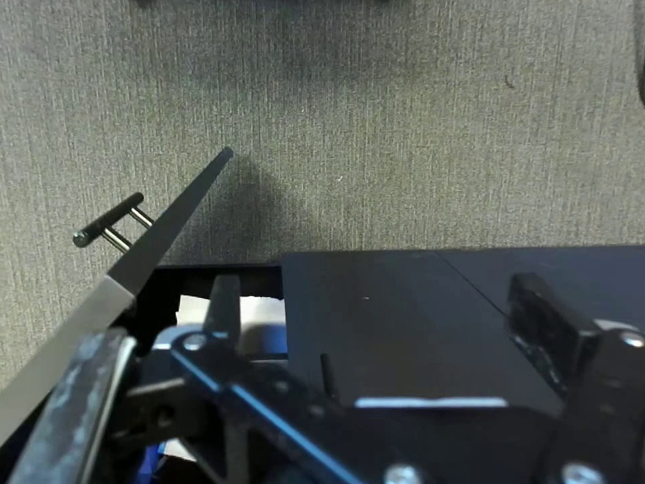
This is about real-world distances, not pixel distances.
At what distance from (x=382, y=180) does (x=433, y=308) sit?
42.1cm

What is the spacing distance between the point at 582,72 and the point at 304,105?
58.2cm

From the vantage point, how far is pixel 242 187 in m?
1.07

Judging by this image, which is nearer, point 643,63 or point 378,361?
point 378,361

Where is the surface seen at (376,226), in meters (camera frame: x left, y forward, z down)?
(-0.121, 1.130, -0.034)

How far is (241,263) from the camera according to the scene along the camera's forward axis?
1125 mm

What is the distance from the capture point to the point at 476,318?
720 mm

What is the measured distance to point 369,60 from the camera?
1019mm

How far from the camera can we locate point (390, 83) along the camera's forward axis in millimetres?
1038

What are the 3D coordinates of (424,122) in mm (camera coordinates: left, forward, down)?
(-215, 1067, -256)

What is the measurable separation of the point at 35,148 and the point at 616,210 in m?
1.27

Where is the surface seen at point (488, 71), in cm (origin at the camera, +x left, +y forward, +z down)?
(-34.2, 104.8, -35.3)

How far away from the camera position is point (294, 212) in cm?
110.3

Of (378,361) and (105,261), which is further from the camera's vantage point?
(105,261)

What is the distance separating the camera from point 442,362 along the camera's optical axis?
58.4cm

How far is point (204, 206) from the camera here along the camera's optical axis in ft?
3.54

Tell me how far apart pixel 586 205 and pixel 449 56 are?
18.05 inches

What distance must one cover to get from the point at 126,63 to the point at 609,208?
3.571ft

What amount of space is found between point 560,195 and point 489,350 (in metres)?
0.66

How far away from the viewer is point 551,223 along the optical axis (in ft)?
3.78
